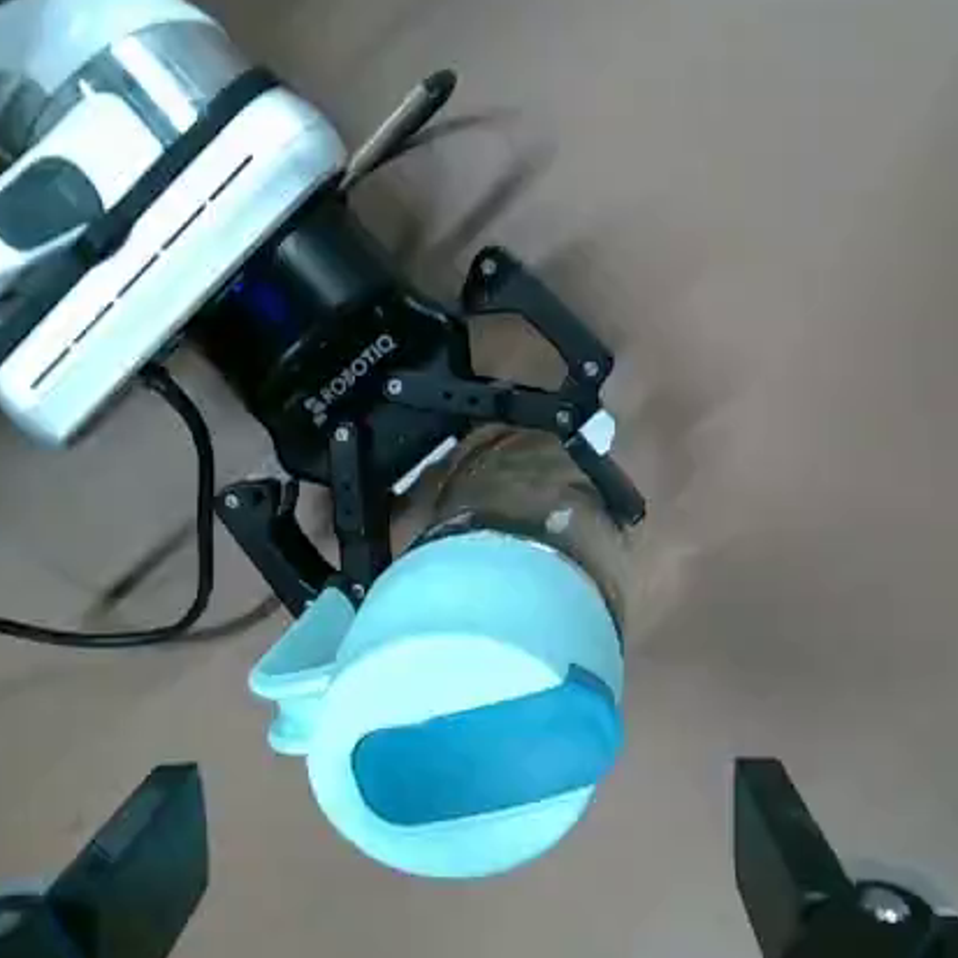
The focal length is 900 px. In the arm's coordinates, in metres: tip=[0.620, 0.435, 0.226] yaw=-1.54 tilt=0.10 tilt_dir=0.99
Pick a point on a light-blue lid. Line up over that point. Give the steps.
Light-blue lid: at (465, 706)
Going straight down, the gripper lands at: (490, 725)
Gap right in the picture ≈ -0.005 m
Gap up in the picture ≈ 0.004 m
Picture right, in the arm's axes = (cos(yaw), sin(yaw)) = (cos(-1.54), sin(-1.54)) = (0.031, -1.000)
Picture up, in the arm's axes = (-sin(yaw), cos(yaw)) = (1.000, 0.031)
Move = gap right · picture right + gap up · picture up = -0.005 · (0.031, -1.000) + 0.004 · (1.000, 0.031) = (0.004, 0.005) m
Target = tip + move = (0.620, 0.435) + (0.004, 0.005) = (0.624, 0.440) m
Length of the move = √(0.004² + 0.005²) = 0.006 m
Lined up before the move (within 0.02 m)? 0.006 < 0.02, so yes
